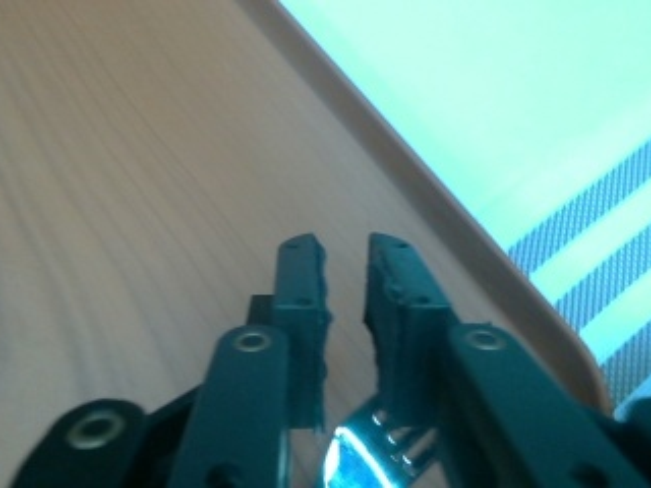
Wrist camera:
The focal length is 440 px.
From the camera, how far is the surface at [544, 226]? Report lengths in meters.
0.159 m.
Give an estimate of the distance between the surface at [23, 446] and the surface at [607, 27]. Report lengths in meters.
0.263 m.
Let me know whether the surface at [373, 114] is farther from the camera than 0.08 m.
Yes.
the depth at the surface at [23, 446]? Report lengths in meters.
0.122 m.
Tell me how far into the scene the surface at [607, 27] sits, measured from the camera. Report lengths in meters.
0.191 m.
Who is nearer to the camera, the surface at [316, 214] or the surface at [340, 423]?
The surface at [340, 423].
Would the surface at [456, 310] be more than 0.08 m from the camera in this shot?
Yes.
